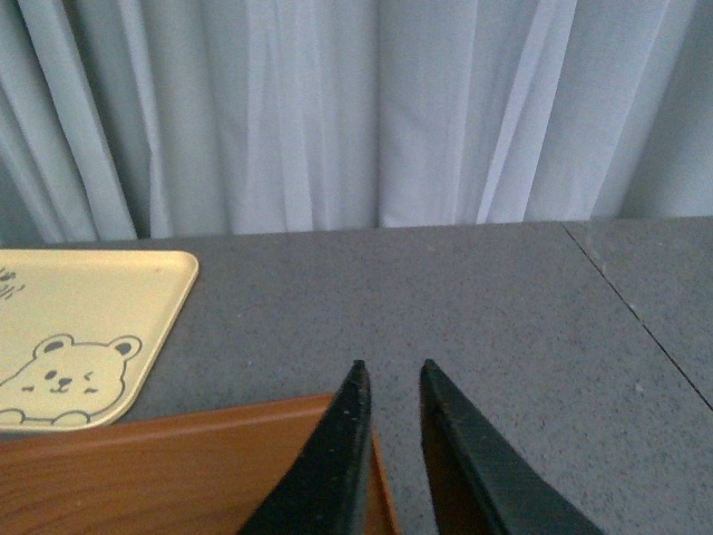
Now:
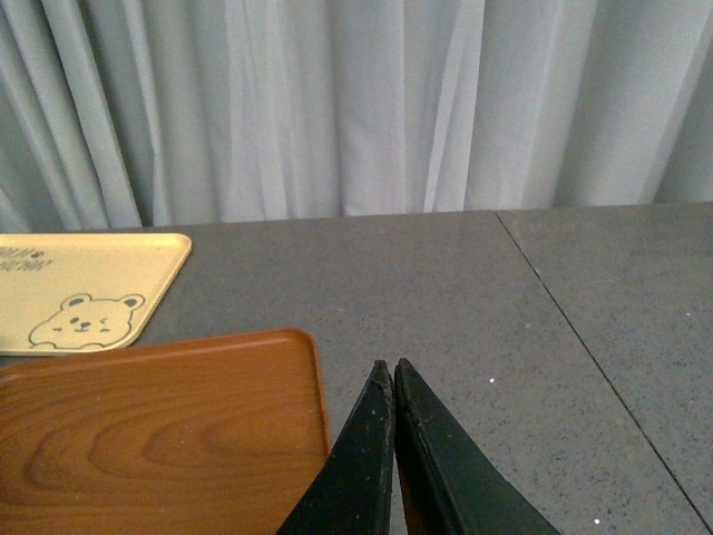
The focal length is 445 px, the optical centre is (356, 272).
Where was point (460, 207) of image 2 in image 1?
[520, 218]
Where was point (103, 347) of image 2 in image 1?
[86, 418]
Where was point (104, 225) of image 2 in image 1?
[90, 236]
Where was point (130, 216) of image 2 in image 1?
[123, 226]
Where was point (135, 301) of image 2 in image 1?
[129, 346]
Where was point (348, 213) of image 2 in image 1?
[385, 223]
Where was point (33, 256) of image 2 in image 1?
[3, 280]
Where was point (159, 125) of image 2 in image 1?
[158, 117]
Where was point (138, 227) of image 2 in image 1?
[132, 240]
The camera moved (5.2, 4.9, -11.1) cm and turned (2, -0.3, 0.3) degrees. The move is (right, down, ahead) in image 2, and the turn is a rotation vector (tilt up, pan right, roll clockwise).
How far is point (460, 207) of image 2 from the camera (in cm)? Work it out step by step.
Match in image 1: (520, 218)
Lens distortion: small
With the camera's turn undone = (520, 218) rotated by (-2, 0.3, -0.3) degrees = (522, 233)
Parallax in x = 522 - 460 = 62 px
Pixels from centre = 522 - 356 = 166 px
Depth = (focal length * move right - pixels from centre * move ahead) / parallax = (445 * 5.2 - 166 * (-11.1)) / 62 = (2314 - (-1842.6)) / 62 = 4156.6 / 62 = 67.0 cm
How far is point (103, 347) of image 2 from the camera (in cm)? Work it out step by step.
Match in image 1: (86, 418)
Lens distortion: small
With the camera's turn undone = (86, 418) rotated by (-2, 0.3, -0.3) degrees = (87, 436)
Parallax in y = 436 - 347 = 89 px
Pixels from centre = 436 - 272 = 164 px
Depth = (focal length * move down - pixels from centre * move ahead) / parallax = (445 * 4.9 - 164 * (-11.1)) / 89 = (2180.5 - (-1820.4)) / 89 = 4000.9 / 89 = 45.0 cm
